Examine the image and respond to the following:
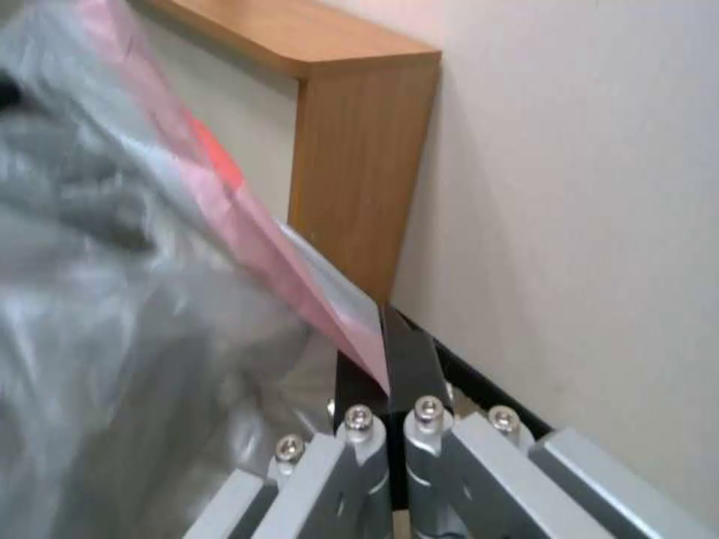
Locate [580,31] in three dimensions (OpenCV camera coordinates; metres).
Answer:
(0.280, -0.232, 0.462)

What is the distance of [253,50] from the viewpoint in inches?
13.17

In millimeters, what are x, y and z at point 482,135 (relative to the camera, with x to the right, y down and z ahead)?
(190, -160, 568)

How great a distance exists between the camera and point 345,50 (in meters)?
0.412

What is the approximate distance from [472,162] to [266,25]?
0.349 meters

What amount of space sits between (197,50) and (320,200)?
182mm

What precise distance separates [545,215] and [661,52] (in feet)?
0.635

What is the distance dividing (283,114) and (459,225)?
0.370 metres

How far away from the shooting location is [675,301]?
488 mm

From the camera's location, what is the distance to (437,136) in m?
0.610

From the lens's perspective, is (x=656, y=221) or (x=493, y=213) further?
(x=493, y=213)

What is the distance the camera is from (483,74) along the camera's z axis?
54.2 cm

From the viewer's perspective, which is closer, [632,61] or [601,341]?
[632,61]

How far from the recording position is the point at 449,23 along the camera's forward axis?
54.7cm

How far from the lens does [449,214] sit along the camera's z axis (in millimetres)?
639

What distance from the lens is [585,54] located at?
466 mm

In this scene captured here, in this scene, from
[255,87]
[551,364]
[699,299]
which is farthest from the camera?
[551,364]

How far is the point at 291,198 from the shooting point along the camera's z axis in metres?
0.403

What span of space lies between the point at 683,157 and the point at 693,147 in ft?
0.038

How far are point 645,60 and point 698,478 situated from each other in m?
0.459

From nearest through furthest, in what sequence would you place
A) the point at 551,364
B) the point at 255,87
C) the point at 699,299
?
the point at 255,87 → the point at 699,299 → the point at 551,364

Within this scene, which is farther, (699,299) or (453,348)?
(453,348)

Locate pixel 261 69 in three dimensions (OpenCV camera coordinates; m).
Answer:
(-0.098, -0.151, 0.359)
